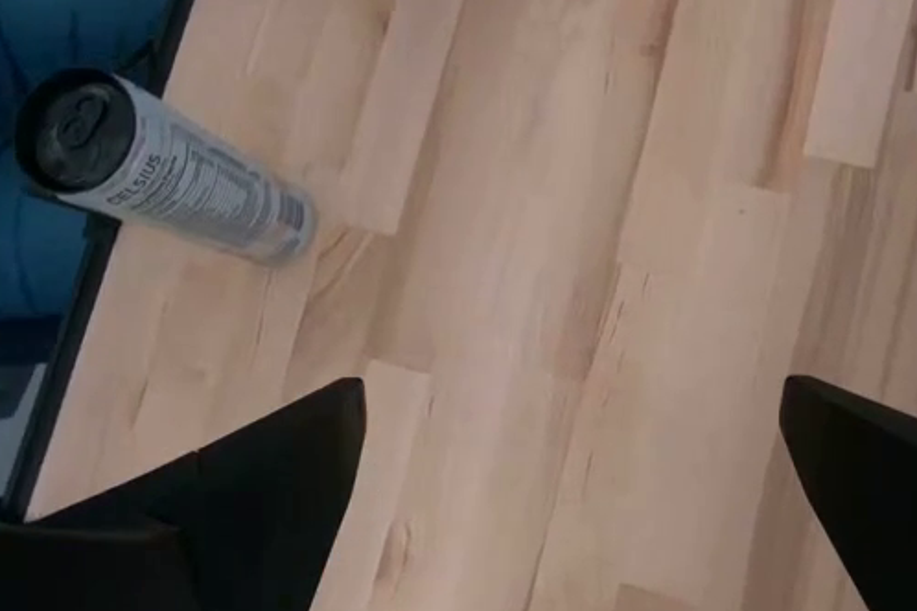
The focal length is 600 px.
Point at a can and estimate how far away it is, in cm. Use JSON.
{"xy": [116, 155], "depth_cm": 24.1}
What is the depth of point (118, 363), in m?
0.398
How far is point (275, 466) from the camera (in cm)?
7.3
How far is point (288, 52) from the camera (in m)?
0.413
